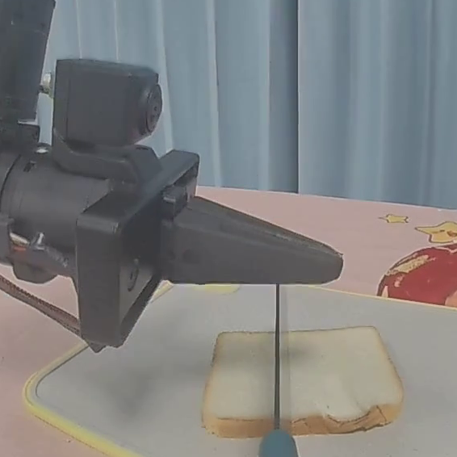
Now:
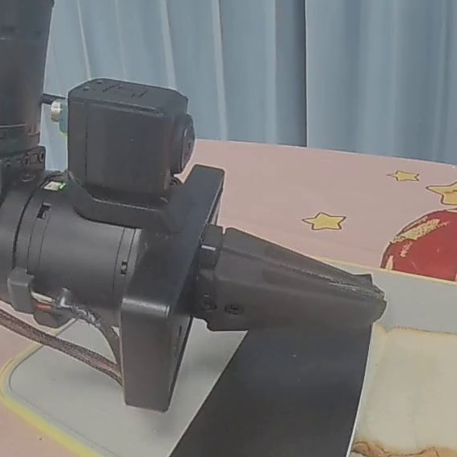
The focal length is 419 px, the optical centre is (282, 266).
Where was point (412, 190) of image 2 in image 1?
[401, 230]
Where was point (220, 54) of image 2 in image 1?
[217, 105]
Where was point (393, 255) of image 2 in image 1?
[387, 285]
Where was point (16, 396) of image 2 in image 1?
[44, 402]
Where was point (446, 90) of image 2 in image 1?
[431, 140]
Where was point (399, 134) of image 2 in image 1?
[387, 181]
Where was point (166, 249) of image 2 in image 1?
moved
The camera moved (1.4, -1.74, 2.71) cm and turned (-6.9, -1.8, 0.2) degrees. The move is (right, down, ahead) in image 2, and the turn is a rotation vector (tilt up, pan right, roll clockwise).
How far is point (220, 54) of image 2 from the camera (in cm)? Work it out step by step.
Match in image 1: (217, 105)
Lens distortion: too large to triangulate
Depth ~ 106.1 cm
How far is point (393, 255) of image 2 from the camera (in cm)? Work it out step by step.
Match in image 1: (387, 285)
Lens distortion: small
Without the rotation = (387, 285) rotated by (6.9, 1.8, -0.2) degrees = (401, 234)
Parallax in y = 234 - 255 = -21 px
Pixels from centre = 234 - 266 = -32 px
Depth = (focal length * move down - pixels from centre * move ahead) / parallax = (419 * (-1.74) - (-32) * 2.71) / (-21) = (-729.06 - (-86.72)) / (-21) = -642.34 / (-21) = 30.6 cm
